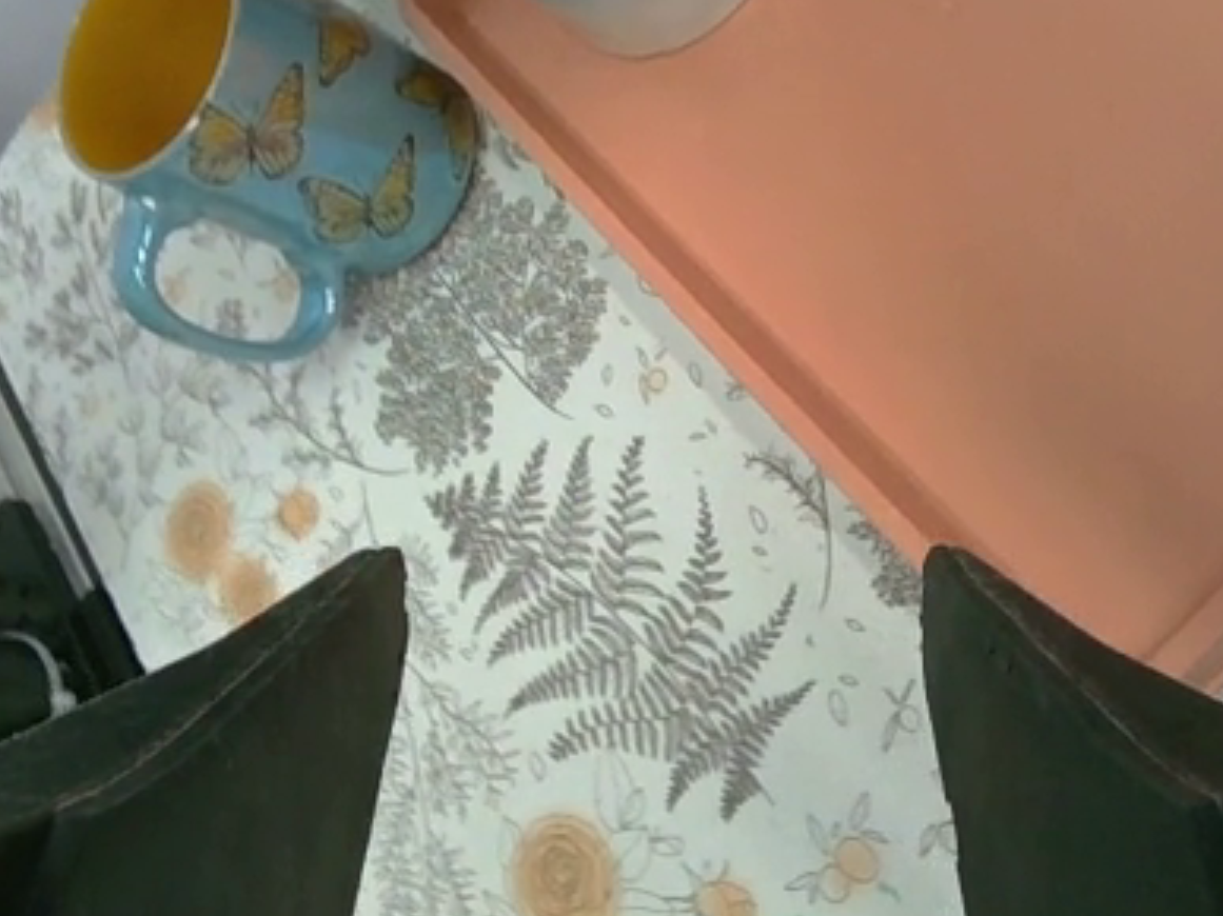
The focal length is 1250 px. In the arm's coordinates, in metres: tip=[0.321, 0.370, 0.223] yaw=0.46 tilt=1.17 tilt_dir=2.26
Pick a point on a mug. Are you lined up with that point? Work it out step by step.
Mug: pixel (232, 99)
Spot straight below the gripper: (1047, 651)
Error right in the image ≈ -0.199 m
Error up in the image ≈ 0.160 m
Image right, in the arm's axes = (cos(yaw), sin(yaw)) = (cos(0.46), sin(0.46)) = (0.896, 0.444)
Image up, in the arm's axes = (-sin(yaw), cos(yaw)) = (-0.444, 0.896)
Move = error right · image right + error up · image up = -0.199 · (0.896, 0.444) + 0.160 · (-0.444, 0.896) = (-0.249, 0.055) m
Goal = tip + move = (0.321, 0.370) + (-0.249, 0.055) = (0.072, 0.425) m
Distance to move = √((-0.249)² + 0.055²) = 0.255 m
Lined up (within 0.02 m)? 0.255 ≥ 0.02, so no
